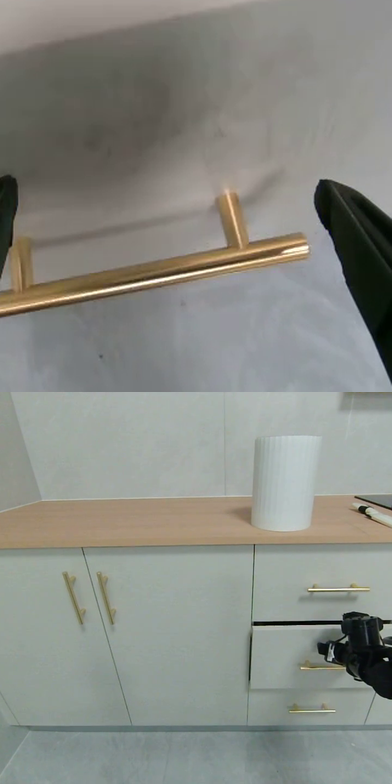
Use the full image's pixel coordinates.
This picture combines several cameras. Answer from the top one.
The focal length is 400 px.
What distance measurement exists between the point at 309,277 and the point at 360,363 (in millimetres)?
135

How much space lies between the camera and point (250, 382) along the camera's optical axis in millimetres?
578

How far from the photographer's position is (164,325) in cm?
59.8

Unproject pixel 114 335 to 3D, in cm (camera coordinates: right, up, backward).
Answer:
(-12.6, -21.4, -59.1)

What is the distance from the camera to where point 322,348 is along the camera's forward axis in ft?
1.95

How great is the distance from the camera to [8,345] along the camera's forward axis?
0.58 meters

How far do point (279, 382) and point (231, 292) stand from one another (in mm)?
140

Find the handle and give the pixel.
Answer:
(154, 270)

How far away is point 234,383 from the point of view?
577 millimetres

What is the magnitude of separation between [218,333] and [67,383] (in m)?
0.24

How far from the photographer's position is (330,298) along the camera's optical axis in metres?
0.62

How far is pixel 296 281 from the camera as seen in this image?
626mm

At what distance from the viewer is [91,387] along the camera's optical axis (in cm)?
56.6

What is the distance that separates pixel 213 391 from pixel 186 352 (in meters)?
0.06

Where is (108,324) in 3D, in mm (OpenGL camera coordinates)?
(-136, -199, -596)
